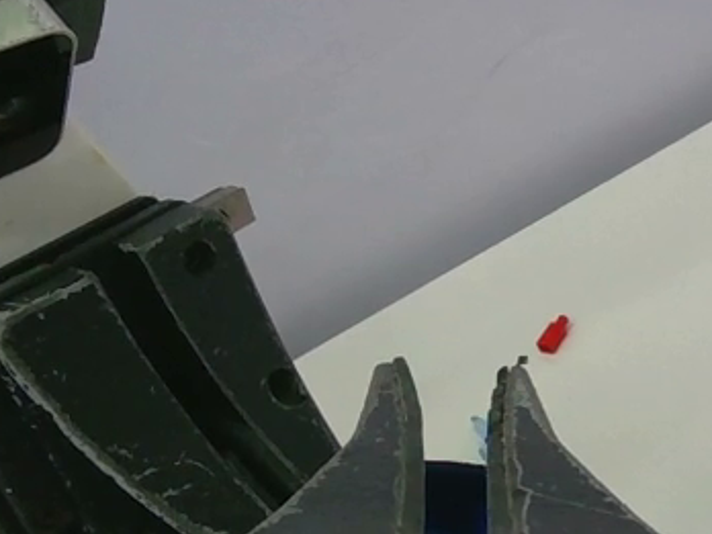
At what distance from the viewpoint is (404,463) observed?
0.099 m

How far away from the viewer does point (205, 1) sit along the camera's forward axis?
0.717m

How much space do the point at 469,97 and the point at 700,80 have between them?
0.794 feet

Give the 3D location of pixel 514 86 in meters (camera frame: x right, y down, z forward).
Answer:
(0.147, -0.165, 0.804)

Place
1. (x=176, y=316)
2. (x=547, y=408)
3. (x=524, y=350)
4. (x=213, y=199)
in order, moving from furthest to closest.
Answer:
(x=524, y=350), (x=547, y=408), (x=213, y=199), (x=176, y=316)

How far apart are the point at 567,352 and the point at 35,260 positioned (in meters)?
0.533

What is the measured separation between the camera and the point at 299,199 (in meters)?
0.810

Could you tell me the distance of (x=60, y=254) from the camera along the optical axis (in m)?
0.188

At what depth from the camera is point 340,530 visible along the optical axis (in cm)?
8.1

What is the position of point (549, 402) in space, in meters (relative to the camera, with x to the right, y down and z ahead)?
(0.143, 0.099, 0.634)

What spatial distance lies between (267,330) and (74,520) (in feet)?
0.176

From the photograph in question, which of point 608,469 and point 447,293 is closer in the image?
point 608,469

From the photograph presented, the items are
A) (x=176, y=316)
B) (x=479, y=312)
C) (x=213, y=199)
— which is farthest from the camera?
(x=479, y=312)

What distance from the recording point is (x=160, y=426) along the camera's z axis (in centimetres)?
17.5

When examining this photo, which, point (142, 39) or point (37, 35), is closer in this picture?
point (37, 35)

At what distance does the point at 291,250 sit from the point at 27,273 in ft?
2.139

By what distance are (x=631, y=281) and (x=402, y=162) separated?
240 mm

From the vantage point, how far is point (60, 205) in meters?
0.192

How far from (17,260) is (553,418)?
1.623ft

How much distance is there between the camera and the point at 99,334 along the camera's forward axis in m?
0.173

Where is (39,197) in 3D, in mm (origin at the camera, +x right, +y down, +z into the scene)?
(-63, -14, 190)

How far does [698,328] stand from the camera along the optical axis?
0.618 metres

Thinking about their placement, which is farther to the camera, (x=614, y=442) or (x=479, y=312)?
(x=479, y=312)
